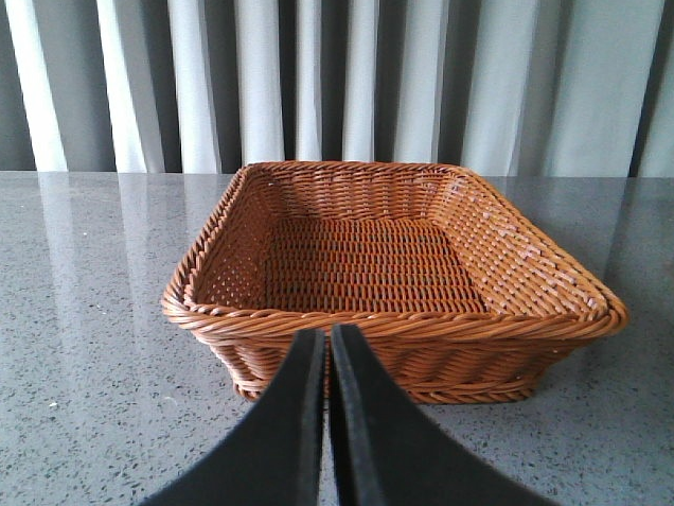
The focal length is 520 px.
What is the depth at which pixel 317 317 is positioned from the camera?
0.883ft

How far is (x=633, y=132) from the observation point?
0.77m

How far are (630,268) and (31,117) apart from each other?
2.503ft

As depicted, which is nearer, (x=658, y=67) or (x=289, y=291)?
(x=289, y=291)

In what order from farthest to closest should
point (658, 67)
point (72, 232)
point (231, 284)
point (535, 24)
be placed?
point (658, 67) > point (535, 24) > point (72, 232) > point (231, 284)

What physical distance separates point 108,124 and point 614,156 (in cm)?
75.3

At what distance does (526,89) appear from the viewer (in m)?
0.73

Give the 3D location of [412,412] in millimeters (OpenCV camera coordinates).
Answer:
(11, 23, 78)

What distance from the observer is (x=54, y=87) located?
701 millimetres

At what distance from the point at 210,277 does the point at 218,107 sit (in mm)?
486

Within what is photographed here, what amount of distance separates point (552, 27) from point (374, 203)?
0.42 m

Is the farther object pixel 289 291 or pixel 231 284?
pixel 289 291

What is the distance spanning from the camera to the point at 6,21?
0.69 m

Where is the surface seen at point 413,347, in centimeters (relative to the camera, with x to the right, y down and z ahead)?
(3.9, 4.7, 26.5)

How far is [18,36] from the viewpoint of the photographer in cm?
67.5

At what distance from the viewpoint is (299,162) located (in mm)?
548

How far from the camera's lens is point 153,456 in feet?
0.87

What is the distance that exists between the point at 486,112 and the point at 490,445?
1.898 feet

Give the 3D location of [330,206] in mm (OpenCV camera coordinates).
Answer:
(-7, -50, 552)

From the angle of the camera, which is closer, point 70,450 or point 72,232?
point 70,450

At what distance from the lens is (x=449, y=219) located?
0.52 meters

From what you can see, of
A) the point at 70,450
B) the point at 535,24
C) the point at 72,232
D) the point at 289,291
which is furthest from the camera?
the point at 535,24

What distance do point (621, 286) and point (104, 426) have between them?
16.16 inches
